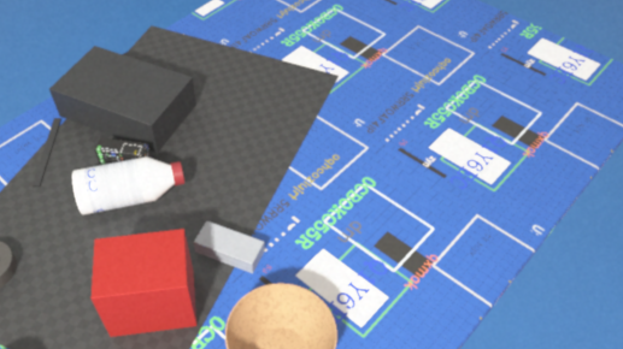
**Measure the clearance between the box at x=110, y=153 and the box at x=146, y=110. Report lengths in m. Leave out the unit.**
0.017

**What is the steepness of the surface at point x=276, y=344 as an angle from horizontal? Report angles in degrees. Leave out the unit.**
0

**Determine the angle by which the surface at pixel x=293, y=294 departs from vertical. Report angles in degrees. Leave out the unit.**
21

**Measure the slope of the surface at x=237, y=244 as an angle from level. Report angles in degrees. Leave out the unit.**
0

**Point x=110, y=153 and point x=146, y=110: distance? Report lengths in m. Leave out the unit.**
0.077

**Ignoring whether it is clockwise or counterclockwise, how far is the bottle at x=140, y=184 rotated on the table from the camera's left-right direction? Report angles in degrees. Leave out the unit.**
16

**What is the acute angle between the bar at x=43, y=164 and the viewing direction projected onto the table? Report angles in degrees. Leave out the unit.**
5

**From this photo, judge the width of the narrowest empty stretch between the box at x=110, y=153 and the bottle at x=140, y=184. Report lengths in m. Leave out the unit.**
0.008

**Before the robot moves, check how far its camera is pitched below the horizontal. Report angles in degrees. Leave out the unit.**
50

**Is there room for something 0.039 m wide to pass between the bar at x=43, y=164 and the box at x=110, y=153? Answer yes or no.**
Yes

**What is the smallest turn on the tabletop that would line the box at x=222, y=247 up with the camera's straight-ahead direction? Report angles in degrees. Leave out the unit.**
72

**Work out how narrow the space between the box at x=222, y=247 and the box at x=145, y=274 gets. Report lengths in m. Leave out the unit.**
0.025

